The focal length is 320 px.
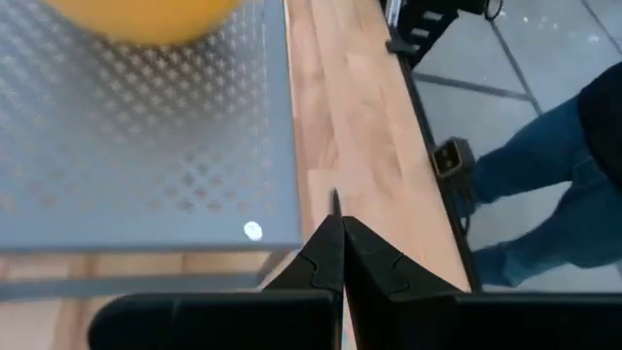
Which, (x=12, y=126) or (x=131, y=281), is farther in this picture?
(x=131, y=281)

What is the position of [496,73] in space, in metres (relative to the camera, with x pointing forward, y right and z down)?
(2.210, 1.293, -0.741)

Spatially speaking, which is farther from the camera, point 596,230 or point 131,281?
point 596,230

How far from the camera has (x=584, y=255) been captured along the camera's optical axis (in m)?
0.743

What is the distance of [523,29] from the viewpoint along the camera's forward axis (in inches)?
104.55

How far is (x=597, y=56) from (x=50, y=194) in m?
4.009

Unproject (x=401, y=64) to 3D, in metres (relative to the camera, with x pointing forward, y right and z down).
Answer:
(0.552, 0.155, -0.199)

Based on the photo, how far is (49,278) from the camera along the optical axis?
10.44 inches

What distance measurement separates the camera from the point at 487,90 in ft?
6.814

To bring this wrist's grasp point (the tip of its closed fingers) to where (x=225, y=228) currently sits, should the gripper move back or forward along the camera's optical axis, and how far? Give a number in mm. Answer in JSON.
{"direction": "forward", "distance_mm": 67}

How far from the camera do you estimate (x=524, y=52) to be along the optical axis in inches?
97.17

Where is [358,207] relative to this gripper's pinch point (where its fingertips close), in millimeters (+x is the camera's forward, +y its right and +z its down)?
(282, 45, 18)

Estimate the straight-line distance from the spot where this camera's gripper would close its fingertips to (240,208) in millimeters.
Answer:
92

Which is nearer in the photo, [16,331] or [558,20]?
[16,331]

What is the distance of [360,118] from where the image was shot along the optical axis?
18.18 inches

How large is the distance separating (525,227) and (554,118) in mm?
996

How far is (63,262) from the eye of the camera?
273mm

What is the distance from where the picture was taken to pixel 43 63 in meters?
0.187

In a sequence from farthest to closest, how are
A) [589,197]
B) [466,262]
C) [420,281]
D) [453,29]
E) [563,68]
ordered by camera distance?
[563,68] > [453,29] > [589,197] > [466,262] > [420,281]

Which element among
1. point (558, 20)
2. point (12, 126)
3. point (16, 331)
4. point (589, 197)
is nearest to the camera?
point (12, 126)

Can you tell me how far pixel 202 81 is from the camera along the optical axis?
217 millimetres

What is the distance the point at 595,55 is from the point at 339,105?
11.947 ft

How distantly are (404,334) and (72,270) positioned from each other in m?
0.322

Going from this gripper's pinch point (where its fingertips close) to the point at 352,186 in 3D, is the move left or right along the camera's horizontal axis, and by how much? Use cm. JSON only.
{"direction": "right", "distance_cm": 3.9}

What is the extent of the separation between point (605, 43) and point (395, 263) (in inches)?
171.32

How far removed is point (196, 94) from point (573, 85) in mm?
3202

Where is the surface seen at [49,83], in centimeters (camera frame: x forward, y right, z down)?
(18.3, -15.5, -5.6)
